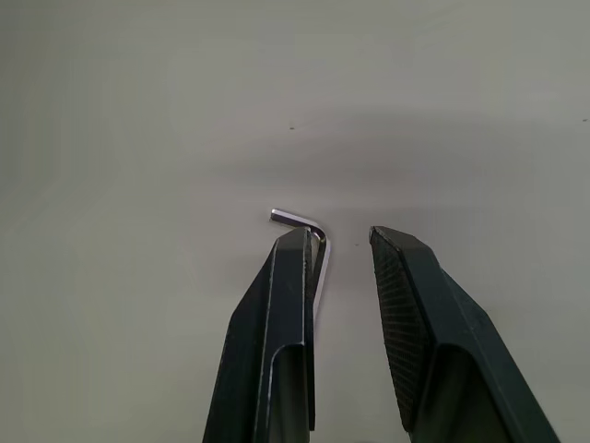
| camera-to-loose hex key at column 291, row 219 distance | 0.156 meters |
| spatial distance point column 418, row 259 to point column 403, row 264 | 0.003 meters |
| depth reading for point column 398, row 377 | 0.073 meters |
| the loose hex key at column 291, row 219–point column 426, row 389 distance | 0.100 meters |
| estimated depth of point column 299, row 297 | 0.066 meters |
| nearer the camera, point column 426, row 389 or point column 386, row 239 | point column 426, row 389 |
